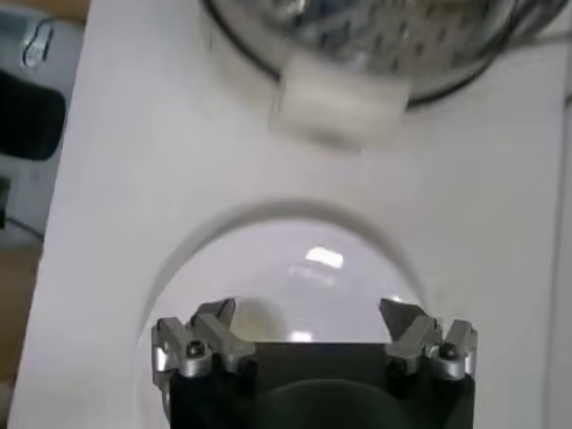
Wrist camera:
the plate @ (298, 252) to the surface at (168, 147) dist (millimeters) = 185
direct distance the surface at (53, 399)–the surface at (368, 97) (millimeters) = 423
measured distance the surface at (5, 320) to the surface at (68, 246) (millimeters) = 864
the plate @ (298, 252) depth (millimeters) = 416
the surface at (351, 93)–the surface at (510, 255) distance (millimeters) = 344
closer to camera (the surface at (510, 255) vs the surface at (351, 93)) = surface at (351, 93)
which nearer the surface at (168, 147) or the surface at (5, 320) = surface at (168, 147)
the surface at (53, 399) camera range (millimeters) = 393
